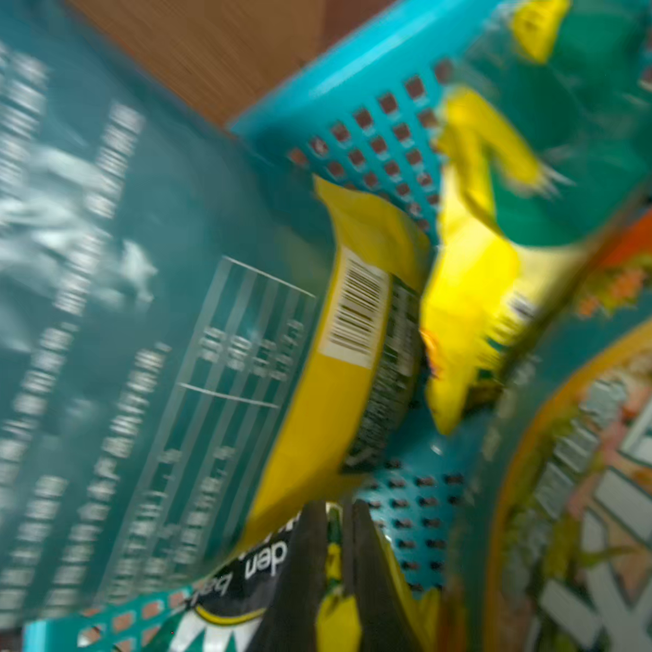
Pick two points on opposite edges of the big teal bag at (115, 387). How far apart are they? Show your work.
Real size: about 14.4 cm
Edges: (115, 52), (115, 600)
Apparent size = 600 - 52 = 548 px
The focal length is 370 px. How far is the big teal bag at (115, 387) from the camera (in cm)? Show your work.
Distance from the camera = focal length * real size / apparent size = 370 * 14.4 / 548 = 9.7 cm
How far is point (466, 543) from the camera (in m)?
0.100
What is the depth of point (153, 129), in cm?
9.5
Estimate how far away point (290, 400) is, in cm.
13.1
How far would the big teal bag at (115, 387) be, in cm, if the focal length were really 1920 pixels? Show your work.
Distance from the camera = focal length * real size / apparent size = 1920 * 14.4 / 548 = 50.5 cm
